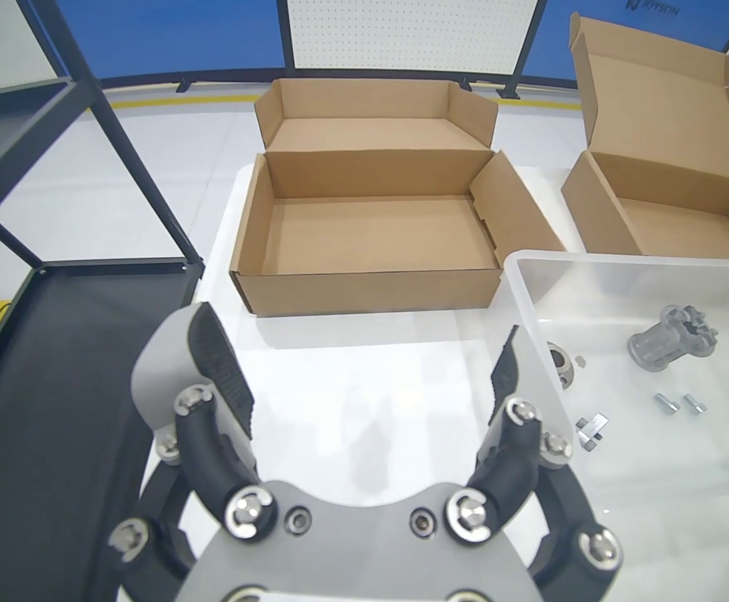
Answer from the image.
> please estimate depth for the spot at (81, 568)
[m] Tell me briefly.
The spot at (81, 568) sits about 0.269 metres away.
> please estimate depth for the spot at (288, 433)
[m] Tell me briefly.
0.258 metres.
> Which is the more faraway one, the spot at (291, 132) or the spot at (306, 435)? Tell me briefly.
It would be the spot at (291, 132).
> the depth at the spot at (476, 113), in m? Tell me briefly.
0.459 metres, roughly.
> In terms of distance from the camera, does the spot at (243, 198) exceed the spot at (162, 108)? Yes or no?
No.
